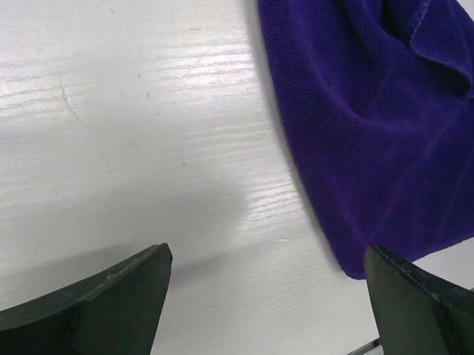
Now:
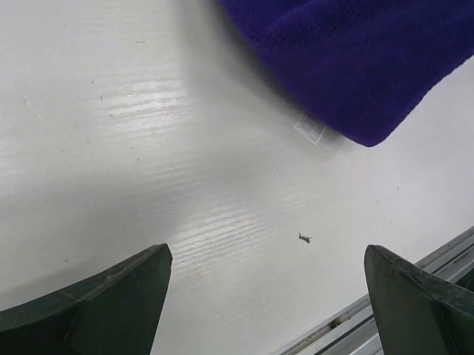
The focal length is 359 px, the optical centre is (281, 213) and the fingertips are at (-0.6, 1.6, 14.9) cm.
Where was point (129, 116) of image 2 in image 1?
[177, 114]
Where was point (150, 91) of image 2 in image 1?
[202, 87]
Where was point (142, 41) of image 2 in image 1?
[198, 29]
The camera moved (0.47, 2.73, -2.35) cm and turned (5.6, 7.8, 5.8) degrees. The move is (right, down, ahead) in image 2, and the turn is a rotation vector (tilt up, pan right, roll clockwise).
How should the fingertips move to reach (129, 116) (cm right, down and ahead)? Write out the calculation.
Match in image 1: (177, 114)
Lens distortion: small
With the camera's turn undone = (177, 114) rotated by (-5.6, -7.8, -5.8) degrees = (116, 161)
Disparity in y = 161 - 116 = 45 px
Pixels from centre = 161 - 213 = -52 px
Depth = (focal length · move down - pixels from centre · move ahead) / disparity = (359 · 2.73 - (-52) · (-2.35)) / 45 = (980.07 - 122.2) / 45 = 857.87 / 45 = 19.1 cm
Right of the camera = (x - centre x) · depth / focal length = (129 - 281) · 19.1 / 359 = -8.1 cm
Down from the camera = (y - centre y) · depth / focal length = (116 - 213) · 19.1 / 359 = -5.2 cm
From the fingertips = (right, down, depth) - fingertips = (-8.1, -5.2, 19.1) - (-0.6, 1.6, 14.9) = (-7.5, -6.8, 4.2) cm
Would closing now pinch that exact spot? no
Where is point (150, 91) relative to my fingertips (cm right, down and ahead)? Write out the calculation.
Match in image 1: (202, 87)
Lens distortion: small
With the camera's turn undone = (202, 87) rotated by (-5.6, -7.8, -5.8) degrees = (141, 132)
Disparity in y = 132 - 91 = 41 px
Pixels from centre = 132 - 213 = -81 px
Depth = (focal length · move down - pixels from centre · move ahead) / disparity = (359 · 2.73 - (-81) · (-2.35)) / 41 = (980.07 - 190.35) / 41 = 789.72 / 41 = 19.3 cm
Right of the camera = (x - centre x) · depth / focal length = (150 - 281) · 19.3 / 359 = -7.0 cm
Down from the camera = (y - centre y) · depth / focal length = (91 - 213) · 19.3 / 359 = -6.6 cm
From the fingertips = (right, down, depth) - fingertips = (-7.0, -6.6, 19.3) - (-0.6, 1.6, 14.9) = (-6.4, -8.2, 4.4) cm
Would closing now pinch that exact spot? no
